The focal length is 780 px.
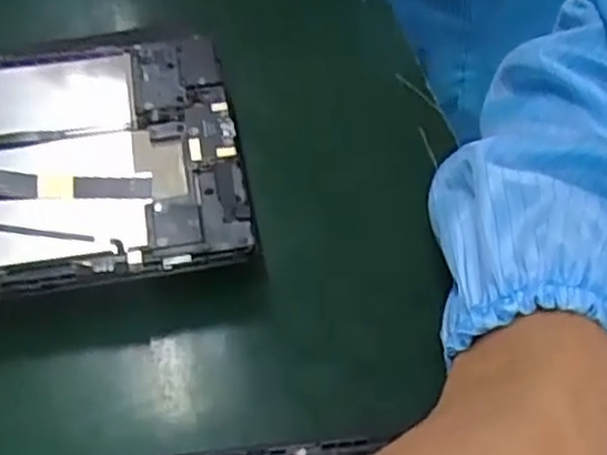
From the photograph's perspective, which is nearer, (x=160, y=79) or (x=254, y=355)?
(x=254, y=355)

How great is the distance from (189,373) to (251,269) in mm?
50

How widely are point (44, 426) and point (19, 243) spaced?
78 mm

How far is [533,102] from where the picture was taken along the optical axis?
329 millimetres

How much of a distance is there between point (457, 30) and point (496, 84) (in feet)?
1.575

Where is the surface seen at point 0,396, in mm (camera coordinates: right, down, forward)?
(-116, 66, 307)

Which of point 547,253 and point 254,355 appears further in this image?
point 254,355

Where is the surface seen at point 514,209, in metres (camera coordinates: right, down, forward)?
(0.071, -0.006, 0.258)

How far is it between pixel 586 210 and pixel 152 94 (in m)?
0.221

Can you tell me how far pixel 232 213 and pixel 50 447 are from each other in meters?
0.117

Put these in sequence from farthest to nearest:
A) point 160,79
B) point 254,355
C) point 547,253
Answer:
point 160,79
point 254,355
point 547,253

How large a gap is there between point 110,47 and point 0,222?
115 mm

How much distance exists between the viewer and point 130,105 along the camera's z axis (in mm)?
383

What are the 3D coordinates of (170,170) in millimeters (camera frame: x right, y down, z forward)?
(-59, -25, 358)

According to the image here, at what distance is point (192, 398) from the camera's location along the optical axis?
1.010ft

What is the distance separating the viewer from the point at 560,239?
0.246m

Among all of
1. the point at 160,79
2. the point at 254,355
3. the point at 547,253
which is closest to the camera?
the point at 547,253

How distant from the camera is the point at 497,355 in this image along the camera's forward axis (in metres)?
0.236

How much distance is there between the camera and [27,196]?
35.2 cm

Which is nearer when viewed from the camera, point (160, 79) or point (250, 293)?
point (250, 293)

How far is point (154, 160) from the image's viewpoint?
0.363 meters

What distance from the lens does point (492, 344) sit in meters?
0.241

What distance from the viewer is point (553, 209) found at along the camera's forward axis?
9.91 inches
